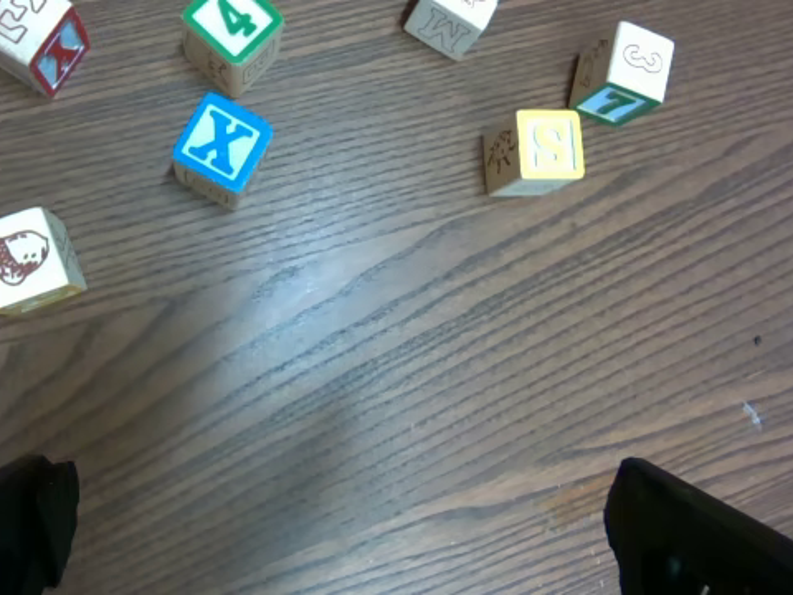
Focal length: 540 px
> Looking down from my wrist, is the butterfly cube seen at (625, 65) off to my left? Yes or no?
No.
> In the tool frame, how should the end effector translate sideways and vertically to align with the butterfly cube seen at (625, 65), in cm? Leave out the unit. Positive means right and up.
13.8, 6.1
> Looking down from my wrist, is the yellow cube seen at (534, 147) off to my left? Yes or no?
No.
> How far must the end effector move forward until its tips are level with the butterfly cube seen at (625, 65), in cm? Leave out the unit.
19.2
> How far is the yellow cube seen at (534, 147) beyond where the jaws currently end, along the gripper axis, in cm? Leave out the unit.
16.3
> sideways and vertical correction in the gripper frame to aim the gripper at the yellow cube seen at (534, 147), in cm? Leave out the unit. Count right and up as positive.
9.2, 3.0
